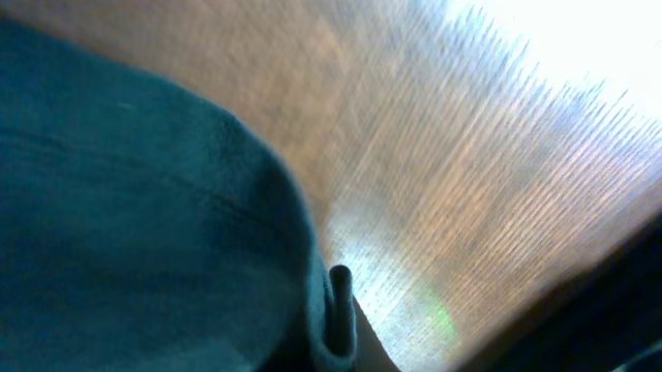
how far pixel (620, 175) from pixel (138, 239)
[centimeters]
About 14 centimetres
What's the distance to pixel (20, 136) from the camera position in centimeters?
About 7 centimetres
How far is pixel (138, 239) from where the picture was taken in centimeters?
About 9 centimetres
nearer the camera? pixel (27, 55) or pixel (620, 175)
Pixel (27, 55)
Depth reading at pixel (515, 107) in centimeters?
About 8 centimetres
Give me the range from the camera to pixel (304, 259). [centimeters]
About 10 centimetres
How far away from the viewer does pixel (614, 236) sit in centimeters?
About 12 centimetres
